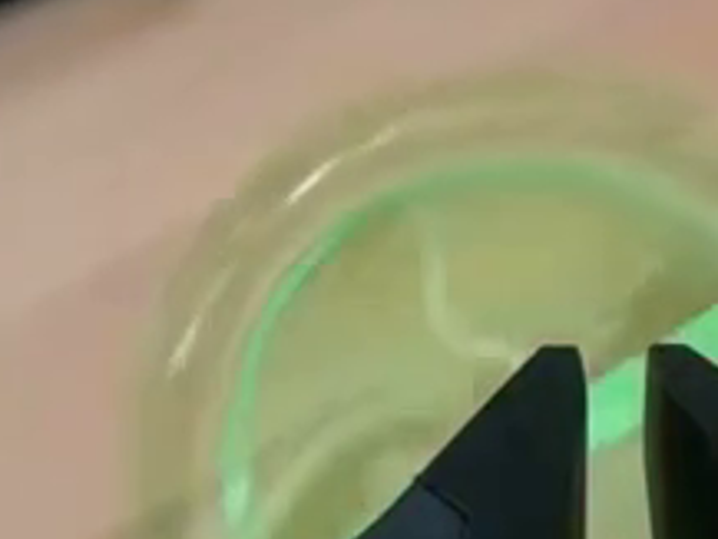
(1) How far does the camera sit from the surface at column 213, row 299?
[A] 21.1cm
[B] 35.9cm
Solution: A
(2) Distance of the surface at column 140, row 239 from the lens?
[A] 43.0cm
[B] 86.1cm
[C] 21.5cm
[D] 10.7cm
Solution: C
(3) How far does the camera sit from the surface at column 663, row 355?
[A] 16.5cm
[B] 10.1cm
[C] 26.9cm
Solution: B
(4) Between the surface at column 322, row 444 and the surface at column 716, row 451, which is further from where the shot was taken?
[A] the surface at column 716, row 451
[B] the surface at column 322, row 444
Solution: B
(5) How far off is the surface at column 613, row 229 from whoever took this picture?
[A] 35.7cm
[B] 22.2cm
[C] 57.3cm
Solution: B
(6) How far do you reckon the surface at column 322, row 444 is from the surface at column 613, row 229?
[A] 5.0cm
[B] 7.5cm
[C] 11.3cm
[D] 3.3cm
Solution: B
